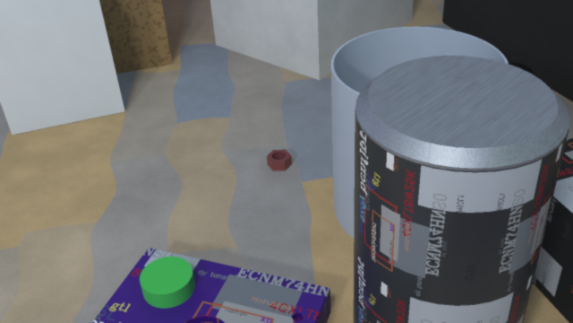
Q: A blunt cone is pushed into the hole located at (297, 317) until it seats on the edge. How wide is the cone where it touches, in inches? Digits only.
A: 0.2
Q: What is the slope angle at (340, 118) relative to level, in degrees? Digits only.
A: 90
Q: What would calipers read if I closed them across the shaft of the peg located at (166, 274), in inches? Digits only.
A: 0.9
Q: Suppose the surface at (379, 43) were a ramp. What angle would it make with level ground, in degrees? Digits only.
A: 90
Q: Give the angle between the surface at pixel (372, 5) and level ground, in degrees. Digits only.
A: 90
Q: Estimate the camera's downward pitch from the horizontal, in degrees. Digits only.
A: 35
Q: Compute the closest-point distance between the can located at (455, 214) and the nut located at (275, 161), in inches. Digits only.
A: 4.4
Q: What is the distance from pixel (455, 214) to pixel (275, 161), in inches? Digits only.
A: 7.9
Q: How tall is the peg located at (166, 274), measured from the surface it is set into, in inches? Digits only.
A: 0.3
